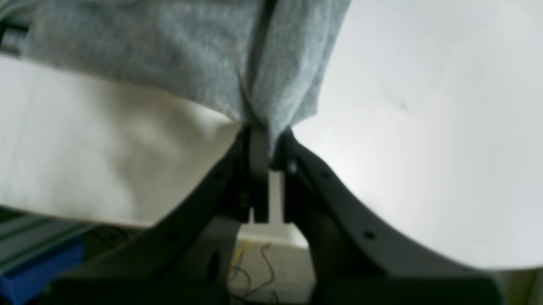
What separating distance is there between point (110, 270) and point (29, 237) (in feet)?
1.198

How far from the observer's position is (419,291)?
0.127 ft

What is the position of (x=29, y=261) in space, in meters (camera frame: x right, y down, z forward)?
(-0.296, 0.132, 0.277)

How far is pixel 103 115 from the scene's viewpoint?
17.2 centimetres

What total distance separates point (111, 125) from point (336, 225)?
181mm

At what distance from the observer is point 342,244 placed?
61 mm

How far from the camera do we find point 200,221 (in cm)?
6.3

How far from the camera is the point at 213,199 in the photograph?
7.1 centimetres

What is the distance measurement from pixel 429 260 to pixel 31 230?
41.8cm

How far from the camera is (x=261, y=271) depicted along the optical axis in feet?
2.980

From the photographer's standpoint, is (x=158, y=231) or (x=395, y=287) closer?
(x=395, y=287)

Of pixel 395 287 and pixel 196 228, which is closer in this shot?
pixel 395 287

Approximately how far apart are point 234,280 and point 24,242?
0.751 metres

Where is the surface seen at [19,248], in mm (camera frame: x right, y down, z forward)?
(-305, 116, 274)

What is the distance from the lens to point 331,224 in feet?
0.217

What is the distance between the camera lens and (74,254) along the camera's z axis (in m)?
0.317
